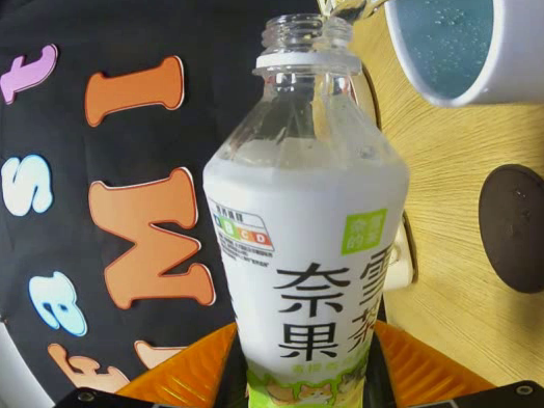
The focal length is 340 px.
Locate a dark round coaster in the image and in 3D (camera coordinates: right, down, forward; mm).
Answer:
(521,228), at (177, 24, 196)

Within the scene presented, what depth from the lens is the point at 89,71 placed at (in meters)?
0.810

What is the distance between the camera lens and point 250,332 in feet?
0.354

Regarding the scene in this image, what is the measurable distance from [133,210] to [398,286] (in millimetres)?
622

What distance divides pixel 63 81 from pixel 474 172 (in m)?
1.063

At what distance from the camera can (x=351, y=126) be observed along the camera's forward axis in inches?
3.35

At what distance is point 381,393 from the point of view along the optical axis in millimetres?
88

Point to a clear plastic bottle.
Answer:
[307, 210]

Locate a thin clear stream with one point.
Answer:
(365, 5)

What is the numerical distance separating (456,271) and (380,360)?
268 millimetres

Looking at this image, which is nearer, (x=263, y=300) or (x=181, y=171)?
(x=263, y=300)

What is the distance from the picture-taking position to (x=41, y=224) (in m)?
0.837

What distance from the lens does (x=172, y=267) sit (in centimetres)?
76.9

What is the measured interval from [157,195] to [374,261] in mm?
742

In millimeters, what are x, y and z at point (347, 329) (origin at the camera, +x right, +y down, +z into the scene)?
(23, 46, 99)

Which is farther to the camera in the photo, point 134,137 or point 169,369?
point 134,137

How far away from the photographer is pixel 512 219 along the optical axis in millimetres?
208

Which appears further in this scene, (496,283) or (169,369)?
(496,283)

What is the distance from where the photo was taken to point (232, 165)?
83 millimetres

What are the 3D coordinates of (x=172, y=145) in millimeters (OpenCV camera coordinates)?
(-235, -153, 767)
